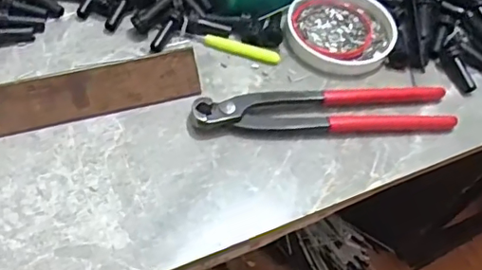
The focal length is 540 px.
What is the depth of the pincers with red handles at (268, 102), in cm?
40.8
